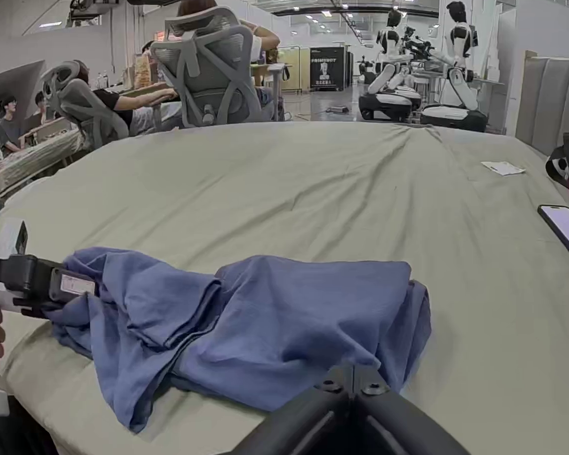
The image puts the surface at column 463, row 206 at a depth of 15.7 inches.
The front-to-back separation from the surface at column 439, row 124 back to the surface at column 355, row 16 is 124.2 inches.
Measured from the camera, the surface at column 568, row 223 is 11.9 inches away.
The depth of the surface at column 399, row 105 is 128.8 inches.
